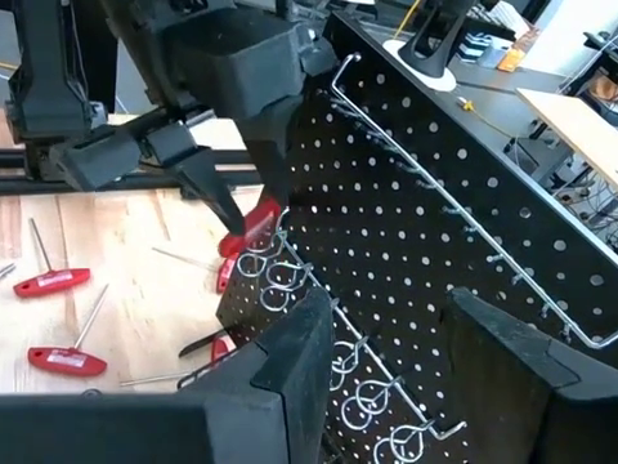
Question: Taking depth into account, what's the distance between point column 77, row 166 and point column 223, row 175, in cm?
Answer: roughly 54.1 cm

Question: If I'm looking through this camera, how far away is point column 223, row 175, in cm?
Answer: roughly 75.5 cm

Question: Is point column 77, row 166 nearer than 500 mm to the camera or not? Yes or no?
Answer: yes

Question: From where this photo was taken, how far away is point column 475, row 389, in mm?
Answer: roughly 81 mm

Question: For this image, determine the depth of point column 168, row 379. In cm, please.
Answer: roughly 51.5 cm

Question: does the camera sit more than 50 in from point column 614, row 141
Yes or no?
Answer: yes

